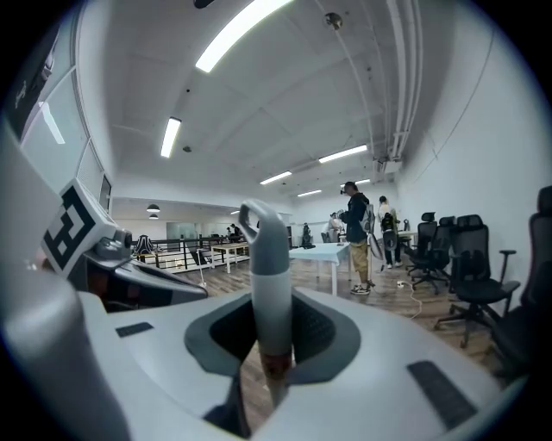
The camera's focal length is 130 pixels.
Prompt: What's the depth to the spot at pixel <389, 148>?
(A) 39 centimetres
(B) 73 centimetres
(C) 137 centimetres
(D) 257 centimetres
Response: (D)

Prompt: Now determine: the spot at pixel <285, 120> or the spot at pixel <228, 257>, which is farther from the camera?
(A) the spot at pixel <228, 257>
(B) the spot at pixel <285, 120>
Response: (A)

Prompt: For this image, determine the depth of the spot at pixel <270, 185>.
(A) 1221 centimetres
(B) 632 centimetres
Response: (B)

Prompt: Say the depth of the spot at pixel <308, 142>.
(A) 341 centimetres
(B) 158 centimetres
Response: (A)

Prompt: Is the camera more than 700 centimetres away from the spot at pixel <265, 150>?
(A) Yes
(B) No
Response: (B)

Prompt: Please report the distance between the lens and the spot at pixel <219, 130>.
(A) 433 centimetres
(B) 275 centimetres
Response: (B)

